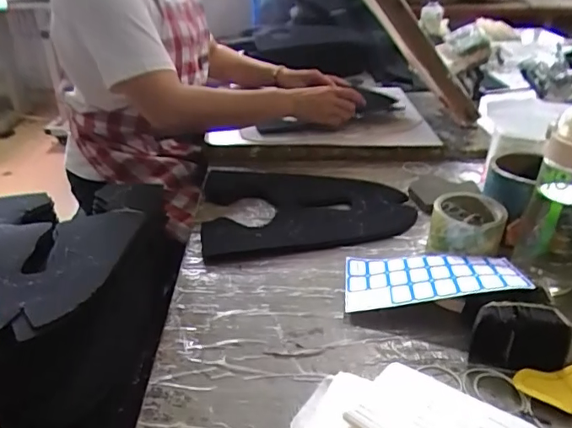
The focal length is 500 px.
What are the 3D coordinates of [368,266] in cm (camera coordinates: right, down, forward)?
(10.5, 6.7, 63.9)

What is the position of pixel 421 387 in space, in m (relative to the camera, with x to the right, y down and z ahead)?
(0.116, 0.150, 0.432)

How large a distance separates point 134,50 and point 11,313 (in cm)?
45.1

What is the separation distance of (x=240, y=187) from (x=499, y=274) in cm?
41.0

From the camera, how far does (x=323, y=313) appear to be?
57.0cm

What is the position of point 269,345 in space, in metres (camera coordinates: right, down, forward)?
(-0.017, 0.138, 0.530)

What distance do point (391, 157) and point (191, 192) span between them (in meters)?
0.38

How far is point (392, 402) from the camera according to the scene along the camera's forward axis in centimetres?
42.3

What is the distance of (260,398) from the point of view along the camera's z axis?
47.2 cm

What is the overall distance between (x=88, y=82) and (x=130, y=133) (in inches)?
5.19

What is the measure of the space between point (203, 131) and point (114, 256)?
397mm

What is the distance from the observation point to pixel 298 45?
1.09m

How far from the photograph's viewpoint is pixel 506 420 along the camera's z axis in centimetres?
39.6

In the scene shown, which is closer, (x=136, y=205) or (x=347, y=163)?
(x=136, y=205)

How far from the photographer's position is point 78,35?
79.3 cm

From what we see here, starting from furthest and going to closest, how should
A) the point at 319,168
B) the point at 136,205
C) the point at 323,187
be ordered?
the point at 319,168, the point at 323,187, the point at 136,205

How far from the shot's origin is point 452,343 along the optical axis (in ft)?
1.75

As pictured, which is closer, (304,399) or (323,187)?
(304,399)

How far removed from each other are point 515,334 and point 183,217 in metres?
0.62

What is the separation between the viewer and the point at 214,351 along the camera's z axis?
518 mm

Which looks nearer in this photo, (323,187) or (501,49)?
(323,187)

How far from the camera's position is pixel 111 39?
748 millimetres

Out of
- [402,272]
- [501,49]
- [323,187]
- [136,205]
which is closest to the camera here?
[402,272]
